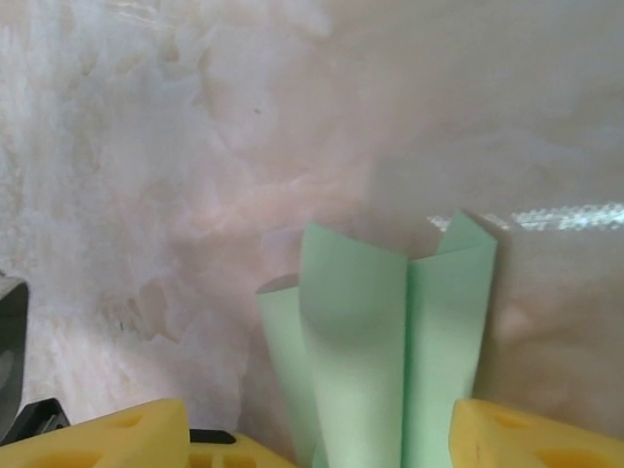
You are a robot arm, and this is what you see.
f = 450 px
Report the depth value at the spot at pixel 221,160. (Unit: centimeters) 15.1cm
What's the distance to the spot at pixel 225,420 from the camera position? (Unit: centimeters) 17.0cm
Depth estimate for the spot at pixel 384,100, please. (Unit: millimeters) 105mm
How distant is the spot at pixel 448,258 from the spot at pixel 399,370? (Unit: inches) 1.1in
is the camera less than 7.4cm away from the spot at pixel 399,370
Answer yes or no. no
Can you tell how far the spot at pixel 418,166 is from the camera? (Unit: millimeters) 101mm
